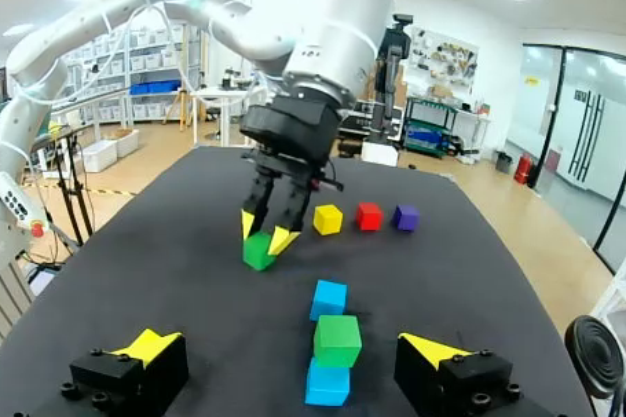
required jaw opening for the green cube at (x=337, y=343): 0.034 m
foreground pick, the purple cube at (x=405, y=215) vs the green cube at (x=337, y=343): the green cube
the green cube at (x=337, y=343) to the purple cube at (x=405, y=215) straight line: 0.298 m
